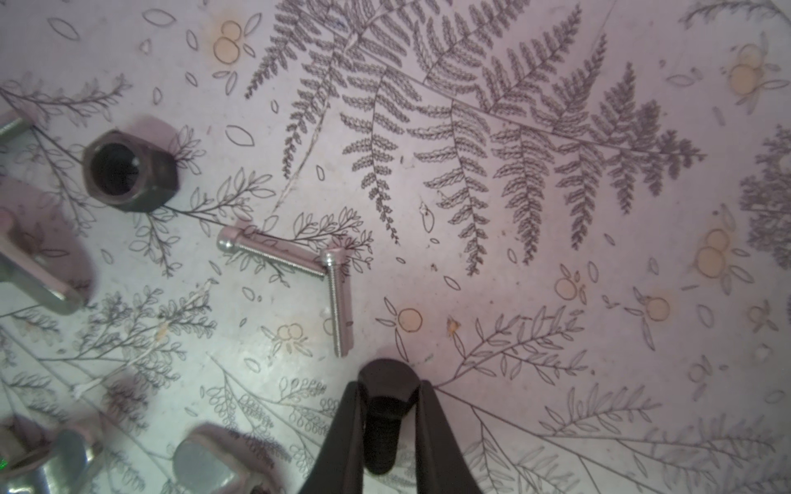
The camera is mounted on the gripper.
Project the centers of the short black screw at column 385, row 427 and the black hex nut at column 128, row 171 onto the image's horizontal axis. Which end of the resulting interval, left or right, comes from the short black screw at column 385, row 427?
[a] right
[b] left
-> [a]
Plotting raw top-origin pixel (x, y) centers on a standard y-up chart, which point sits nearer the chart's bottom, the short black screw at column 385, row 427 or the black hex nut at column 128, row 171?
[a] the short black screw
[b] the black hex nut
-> [b]
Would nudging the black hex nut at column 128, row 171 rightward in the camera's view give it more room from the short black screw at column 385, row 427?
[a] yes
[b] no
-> [b]
